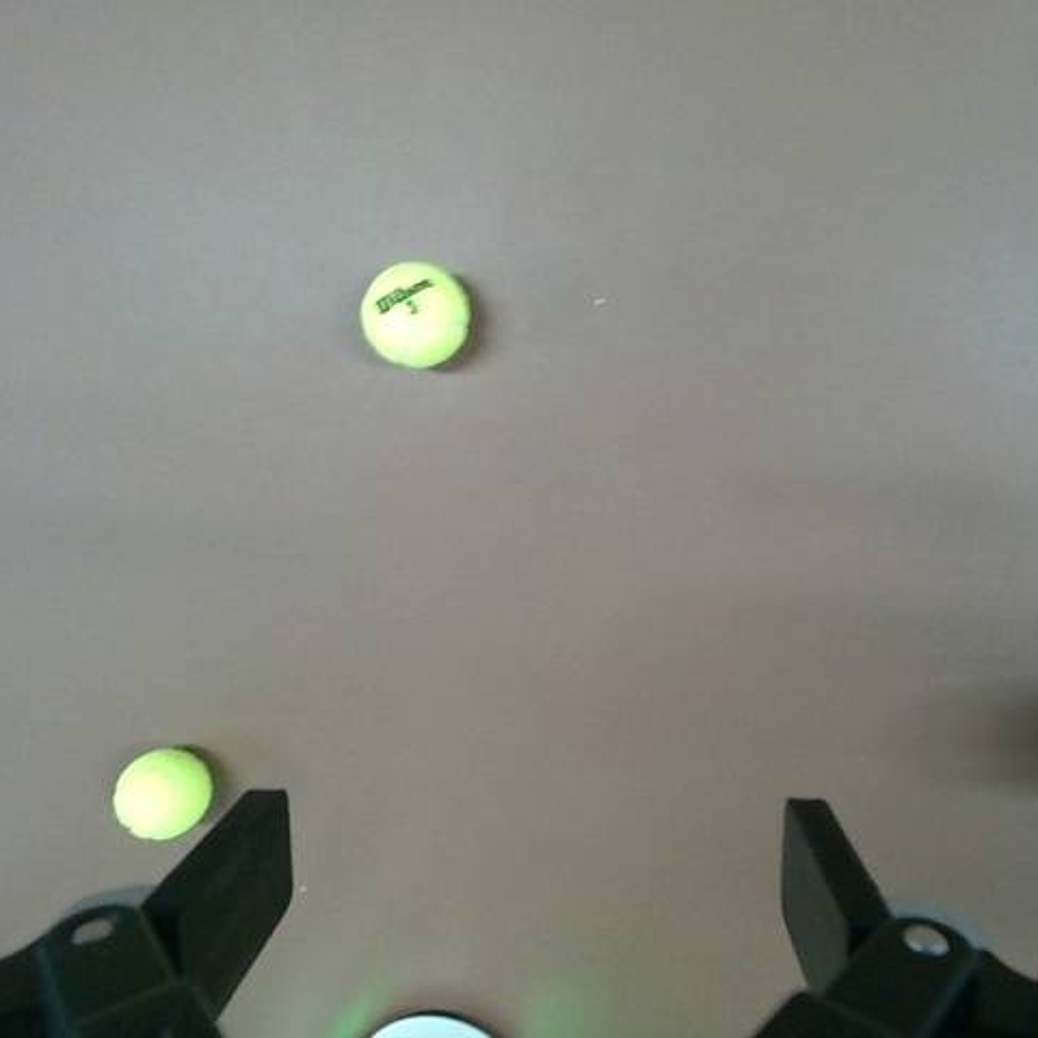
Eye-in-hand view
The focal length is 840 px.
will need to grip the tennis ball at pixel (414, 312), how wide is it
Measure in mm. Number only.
70
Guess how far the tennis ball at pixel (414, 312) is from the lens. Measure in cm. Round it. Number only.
54
